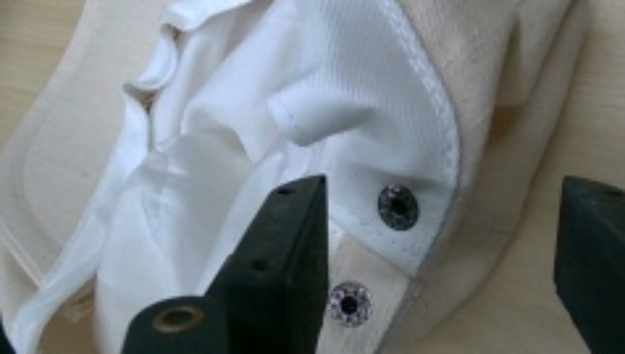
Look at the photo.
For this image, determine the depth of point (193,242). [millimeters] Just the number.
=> 192
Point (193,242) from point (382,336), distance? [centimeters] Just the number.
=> 9
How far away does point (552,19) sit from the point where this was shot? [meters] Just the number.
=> 0.14
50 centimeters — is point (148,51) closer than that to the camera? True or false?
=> true
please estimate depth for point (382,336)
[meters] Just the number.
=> 0.12
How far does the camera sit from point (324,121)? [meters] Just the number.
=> 0.11
